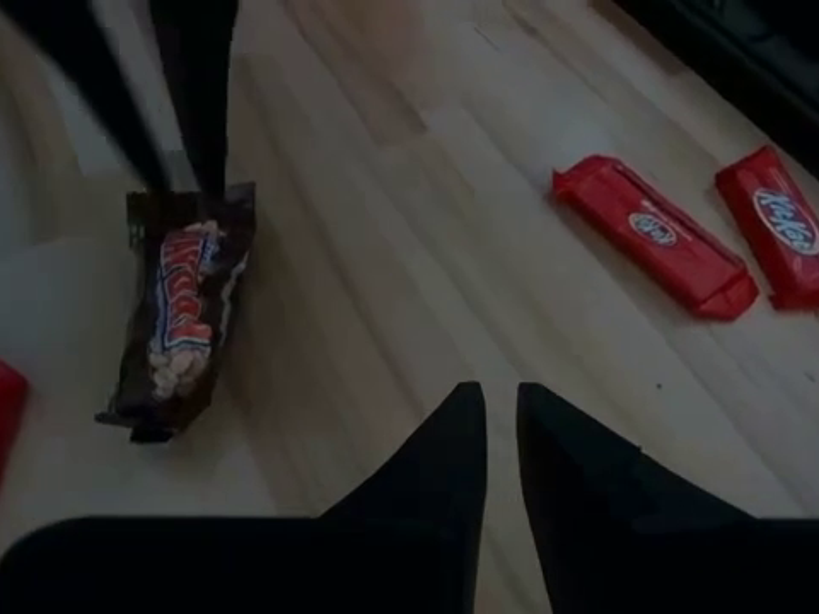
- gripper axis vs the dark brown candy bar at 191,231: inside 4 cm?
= no
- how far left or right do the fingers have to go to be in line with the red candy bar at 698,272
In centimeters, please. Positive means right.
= +8.3
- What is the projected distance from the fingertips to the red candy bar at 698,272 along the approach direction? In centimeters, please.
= 10.8
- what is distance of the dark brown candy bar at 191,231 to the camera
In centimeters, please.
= 17.2
